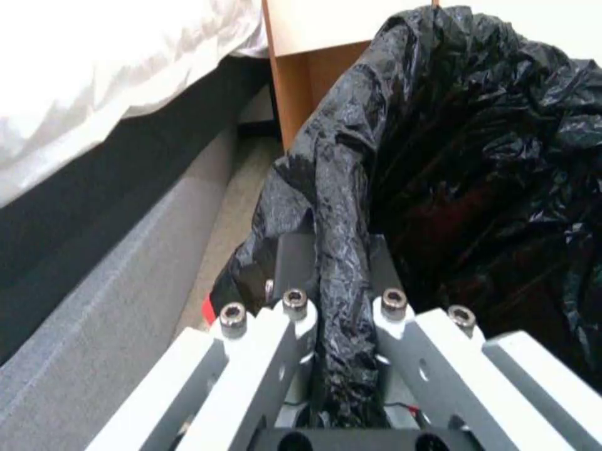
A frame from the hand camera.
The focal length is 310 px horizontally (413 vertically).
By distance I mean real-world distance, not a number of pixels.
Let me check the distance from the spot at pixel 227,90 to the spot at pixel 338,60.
44.3 cm
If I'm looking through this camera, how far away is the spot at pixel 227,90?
70.4 cm
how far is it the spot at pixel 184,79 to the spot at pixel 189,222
22.9 cm
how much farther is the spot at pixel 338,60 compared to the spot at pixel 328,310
89.5 cm
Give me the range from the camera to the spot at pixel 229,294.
14.7 cm
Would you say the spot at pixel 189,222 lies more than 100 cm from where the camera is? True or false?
false
